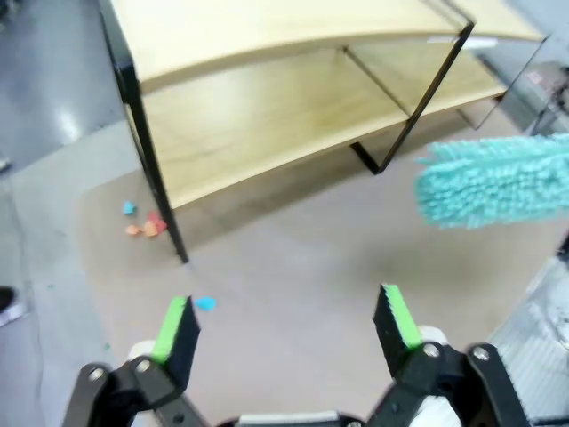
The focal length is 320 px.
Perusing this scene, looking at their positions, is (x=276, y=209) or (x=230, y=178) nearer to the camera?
(x=230, y=178)

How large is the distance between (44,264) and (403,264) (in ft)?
4.89

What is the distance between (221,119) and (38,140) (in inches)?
71.37

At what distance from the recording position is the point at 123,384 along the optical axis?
0.277 ft

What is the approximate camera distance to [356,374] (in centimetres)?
44.8

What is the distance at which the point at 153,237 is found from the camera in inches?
19.73

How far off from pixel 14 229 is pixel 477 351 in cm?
186.0

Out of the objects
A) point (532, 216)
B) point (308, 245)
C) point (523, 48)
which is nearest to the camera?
point (532, 216)

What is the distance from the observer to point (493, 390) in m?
0.07

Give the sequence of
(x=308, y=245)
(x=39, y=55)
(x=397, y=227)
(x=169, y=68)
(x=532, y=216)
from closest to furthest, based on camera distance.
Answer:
(x=169, y=68) < (x=532, y=216) < (x=308, y=245) < (x=397, y=227) < (x=39, y=55)

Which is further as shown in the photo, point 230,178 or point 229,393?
point 229,393

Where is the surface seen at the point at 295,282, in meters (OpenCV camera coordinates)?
(0.017, 0.101, 0.503)

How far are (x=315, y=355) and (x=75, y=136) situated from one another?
5.940 ft

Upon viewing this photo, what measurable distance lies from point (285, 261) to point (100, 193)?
14.09 inches

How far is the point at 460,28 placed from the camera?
1.077 feet

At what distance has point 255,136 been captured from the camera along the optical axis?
1.357 feet

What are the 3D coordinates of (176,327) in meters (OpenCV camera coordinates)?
(-0.040, 0.040, 0.110)

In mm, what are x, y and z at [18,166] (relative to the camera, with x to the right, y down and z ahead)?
(-1562, -302, 1411)

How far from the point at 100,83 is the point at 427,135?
2032mm

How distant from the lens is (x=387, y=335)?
0.12 meters

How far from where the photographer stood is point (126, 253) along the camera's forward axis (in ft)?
1.58

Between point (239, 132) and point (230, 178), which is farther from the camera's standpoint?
point (239, 132)

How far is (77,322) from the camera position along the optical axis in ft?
3.65
